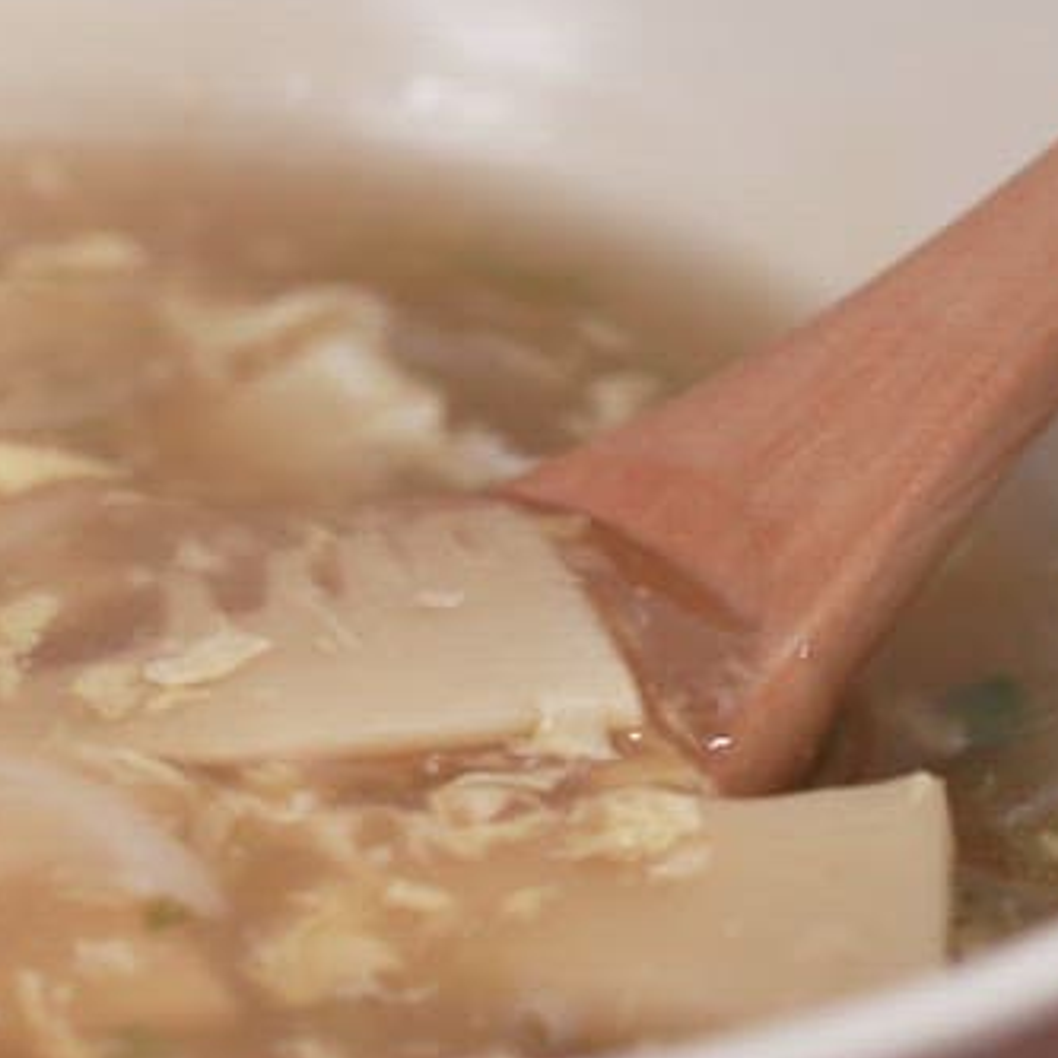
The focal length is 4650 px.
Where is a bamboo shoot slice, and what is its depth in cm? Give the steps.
Location: (392, 652)
Endpoints: (81, 691), (602, 627)
Size in the image = √((602 − 81)² + (691 − 627)²) = 525 px
Real size ≈ 3.8 cm
Depth = focal length × real size ÷ size in the image = 4650 × 3.8 ÷ 525 = 33.7 cm
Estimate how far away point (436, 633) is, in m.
0.34
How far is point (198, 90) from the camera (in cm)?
42.7
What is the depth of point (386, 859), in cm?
32.3
